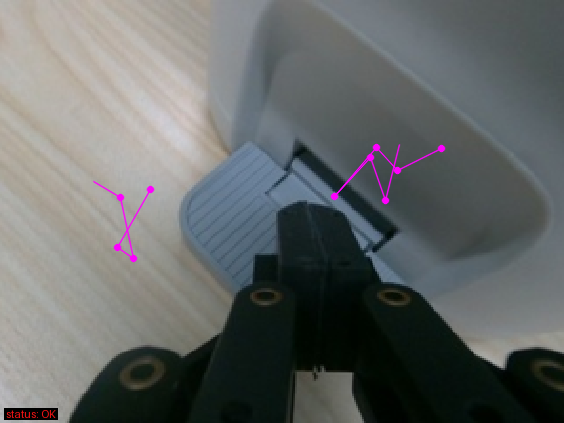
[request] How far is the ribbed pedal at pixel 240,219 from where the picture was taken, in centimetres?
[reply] 11 centimeters
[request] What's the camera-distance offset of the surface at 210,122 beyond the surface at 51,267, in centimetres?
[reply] 4 centimeters
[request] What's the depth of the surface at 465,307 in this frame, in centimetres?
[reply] 11 centimeters
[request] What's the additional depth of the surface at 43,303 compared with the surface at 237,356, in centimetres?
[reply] 4 centimeters
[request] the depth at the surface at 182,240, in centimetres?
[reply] 12 centimeters
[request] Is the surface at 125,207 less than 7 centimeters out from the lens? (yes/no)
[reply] no
